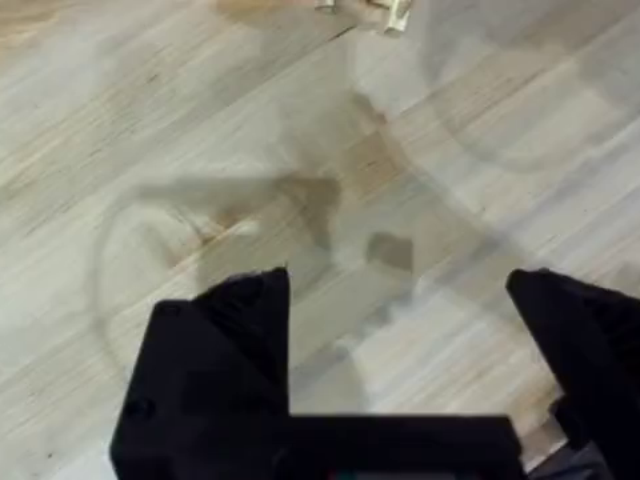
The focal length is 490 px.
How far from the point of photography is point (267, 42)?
0.435 meters

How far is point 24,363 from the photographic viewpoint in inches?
15.75

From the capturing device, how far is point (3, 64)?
15.57 inches

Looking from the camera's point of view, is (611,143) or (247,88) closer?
(247,88)

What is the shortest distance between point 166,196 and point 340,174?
15.9cm

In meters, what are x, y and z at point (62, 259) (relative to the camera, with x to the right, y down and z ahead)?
(-0.222, 0.017, 0.405)

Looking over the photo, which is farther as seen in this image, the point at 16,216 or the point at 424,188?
the point at 424,188

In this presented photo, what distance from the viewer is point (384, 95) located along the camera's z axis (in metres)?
0.456

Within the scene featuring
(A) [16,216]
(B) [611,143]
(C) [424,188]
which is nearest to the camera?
(A) [16,216]

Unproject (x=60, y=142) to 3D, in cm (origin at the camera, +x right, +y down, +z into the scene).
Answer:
(-22.3, -8.4, 40.4)

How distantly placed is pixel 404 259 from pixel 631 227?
23.5 cm

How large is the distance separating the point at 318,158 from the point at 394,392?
0.755 ft

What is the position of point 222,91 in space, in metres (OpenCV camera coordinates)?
(-0.087, -0.132, 0.427)

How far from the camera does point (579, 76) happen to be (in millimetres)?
491

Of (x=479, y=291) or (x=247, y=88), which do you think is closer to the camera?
(x=247, y=88)

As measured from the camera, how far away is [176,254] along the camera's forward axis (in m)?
0.423

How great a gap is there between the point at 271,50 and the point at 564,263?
346 millimetres

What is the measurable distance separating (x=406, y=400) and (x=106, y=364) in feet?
0.904

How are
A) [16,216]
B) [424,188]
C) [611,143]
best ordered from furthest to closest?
[611,143], [424,188], [16,216]

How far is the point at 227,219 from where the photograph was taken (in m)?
0.431

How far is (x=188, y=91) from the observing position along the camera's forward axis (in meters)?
0.422

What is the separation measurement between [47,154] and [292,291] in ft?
0.799

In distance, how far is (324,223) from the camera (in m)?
0.447
